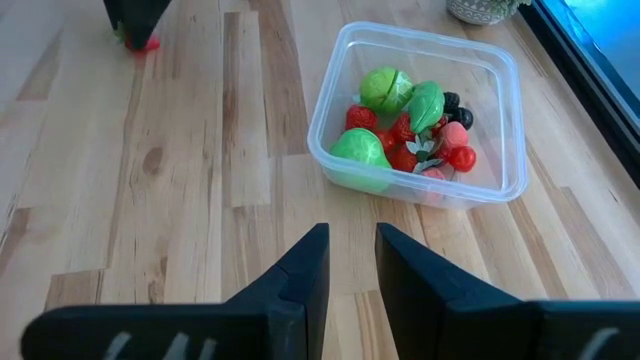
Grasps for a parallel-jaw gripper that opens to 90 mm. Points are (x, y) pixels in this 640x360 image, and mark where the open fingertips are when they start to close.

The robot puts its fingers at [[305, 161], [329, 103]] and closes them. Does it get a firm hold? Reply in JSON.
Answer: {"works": false, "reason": "too_narrow"}

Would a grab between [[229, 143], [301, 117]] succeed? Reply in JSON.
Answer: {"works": false, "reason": "misses"}

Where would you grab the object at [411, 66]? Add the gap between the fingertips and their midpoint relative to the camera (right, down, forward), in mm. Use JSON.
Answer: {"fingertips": [[315, 84], [348, 91]], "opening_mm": 32, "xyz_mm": [8, -90, 314]}

